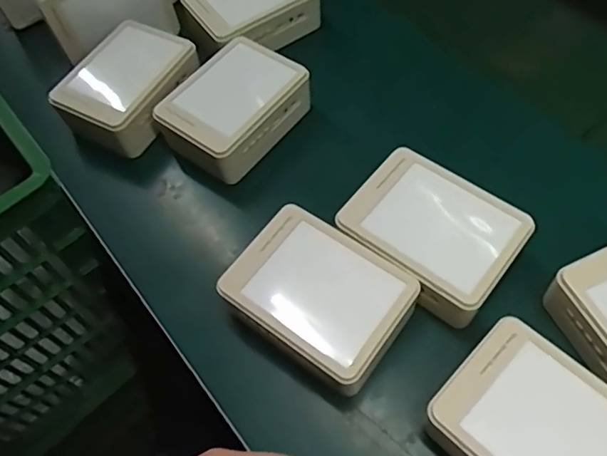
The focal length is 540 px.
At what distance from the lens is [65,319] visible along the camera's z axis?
2.176ft

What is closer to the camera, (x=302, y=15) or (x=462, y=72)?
(x=302, y=15)

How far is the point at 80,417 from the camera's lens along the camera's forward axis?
796 mm

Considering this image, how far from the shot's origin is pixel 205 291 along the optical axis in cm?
50.4

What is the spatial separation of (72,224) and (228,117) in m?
0.209

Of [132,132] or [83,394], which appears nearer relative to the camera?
[132,132]

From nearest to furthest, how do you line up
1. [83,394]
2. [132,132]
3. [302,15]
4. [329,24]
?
[132,132] → [302,15] → [83,394] → [329,24]

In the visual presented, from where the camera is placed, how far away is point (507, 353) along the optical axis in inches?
15.59

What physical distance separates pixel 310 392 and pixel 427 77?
2.524ft

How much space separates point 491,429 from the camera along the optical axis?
37.3 centimetres

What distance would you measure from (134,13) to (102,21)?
0.042 meters

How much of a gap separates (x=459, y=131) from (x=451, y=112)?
0.049m

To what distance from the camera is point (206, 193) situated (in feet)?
1.847

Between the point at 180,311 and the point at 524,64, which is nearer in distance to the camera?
the point at 180,311

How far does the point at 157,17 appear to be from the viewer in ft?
2.383

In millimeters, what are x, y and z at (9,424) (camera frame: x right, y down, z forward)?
(-405, 271, 744)

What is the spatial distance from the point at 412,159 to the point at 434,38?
0.623m

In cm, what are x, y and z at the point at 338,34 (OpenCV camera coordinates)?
(6.5, -36.5, 101.6)

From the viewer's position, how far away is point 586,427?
368 millimetres

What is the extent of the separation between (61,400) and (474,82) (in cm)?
91.4

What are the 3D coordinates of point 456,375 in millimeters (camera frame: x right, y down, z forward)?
(110, 106, 390)

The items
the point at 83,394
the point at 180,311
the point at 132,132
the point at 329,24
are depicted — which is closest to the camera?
the point at 180,311

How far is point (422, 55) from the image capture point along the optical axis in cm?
102.8
